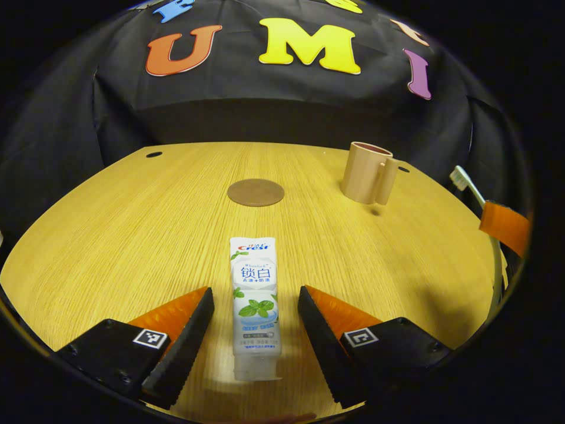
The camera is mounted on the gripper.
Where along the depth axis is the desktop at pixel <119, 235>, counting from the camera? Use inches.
Approximately 6.8 inches.
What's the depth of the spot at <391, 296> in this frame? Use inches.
Approximately 6.0 inches.
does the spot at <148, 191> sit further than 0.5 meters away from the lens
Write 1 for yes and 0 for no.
0
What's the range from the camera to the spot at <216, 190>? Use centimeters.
Approximately 29.4 centimeters.
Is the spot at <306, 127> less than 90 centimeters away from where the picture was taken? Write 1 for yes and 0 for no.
1
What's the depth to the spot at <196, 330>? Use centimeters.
Approximately 8.6 centimeters.
